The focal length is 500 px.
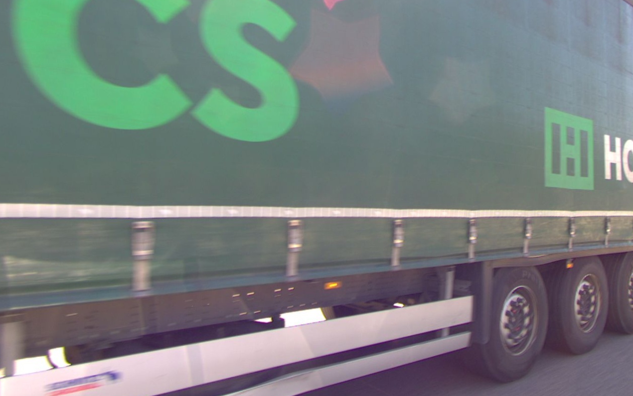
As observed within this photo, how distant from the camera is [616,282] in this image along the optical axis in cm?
554

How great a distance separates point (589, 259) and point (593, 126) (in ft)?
4.28

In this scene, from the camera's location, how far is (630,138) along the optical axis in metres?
5.34

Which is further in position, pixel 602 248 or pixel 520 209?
pixel 602 248

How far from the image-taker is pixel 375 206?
2938mm

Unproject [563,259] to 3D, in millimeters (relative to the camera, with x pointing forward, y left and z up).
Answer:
(4990, -2588, -624)

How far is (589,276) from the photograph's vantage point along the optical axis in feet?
15.9

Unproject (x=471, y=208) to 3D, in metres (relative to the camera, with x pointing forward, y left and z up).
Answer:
(3.45, -1.11, -0.07)

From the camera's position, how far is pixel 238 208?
2466 millimetres

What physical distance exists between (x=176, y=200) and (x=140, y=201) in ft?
0.53

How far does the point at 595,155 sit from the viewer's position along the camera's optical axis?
476 cm

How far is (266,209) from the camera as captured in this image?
2536 mm

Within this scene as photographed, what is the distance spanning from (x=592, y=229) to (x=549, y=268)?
804 mm

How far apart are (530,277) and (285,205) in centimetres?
507

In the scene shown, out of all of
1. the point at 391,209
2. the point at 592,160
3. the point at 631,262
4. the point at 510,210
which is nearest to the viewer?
the point at 391,209

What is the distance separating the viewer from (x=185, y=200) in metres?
2.34

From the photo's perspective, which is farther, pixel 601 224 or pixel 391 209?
pixel 601 224

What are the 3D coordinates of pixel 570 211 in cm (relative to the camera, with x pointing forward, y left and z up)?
(449, -240, -12)

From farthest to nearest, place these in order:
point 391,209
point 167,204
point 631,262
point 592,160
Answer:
point 631,262, point 592,160, point 391,209, point 167,204

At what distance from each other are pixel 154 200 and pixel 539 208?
3281 mm

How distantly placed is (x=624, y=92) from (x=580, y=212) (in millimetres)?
1694

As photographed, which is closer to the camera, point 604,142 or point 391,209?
point 391,209

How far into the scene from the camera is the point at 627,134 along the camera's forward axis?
5.25 metres
